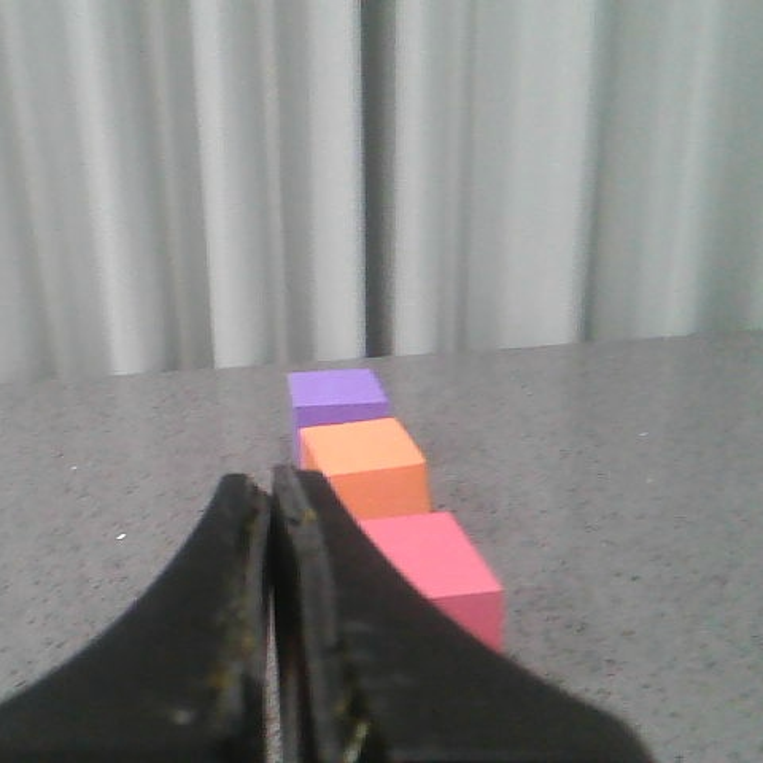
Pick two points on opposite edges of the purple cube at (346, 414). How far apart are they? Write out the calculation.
True span ≈ 6.2 cm
Opposite edges: (293, 418), (389, 412)
Span in pixels = sqrt((389 - 293)^2 + (418 - 412)^2) = 96 px
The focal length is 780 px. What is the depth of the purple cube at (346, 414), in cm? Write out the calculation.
Distance from the camera = focal length * true span / span in pixels = 780 * 6.2 / 96 = 50.4 cm
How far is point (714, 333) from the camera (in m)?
0.770
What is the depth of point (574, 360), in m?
0.718
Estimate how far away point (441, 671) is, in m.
0.067
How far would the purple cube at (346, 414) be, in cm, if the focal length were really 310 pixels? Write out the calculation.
Distance from the camera = focal length * true span / span in pixels = 310 * 6.2 / 96 = 20.0 cm
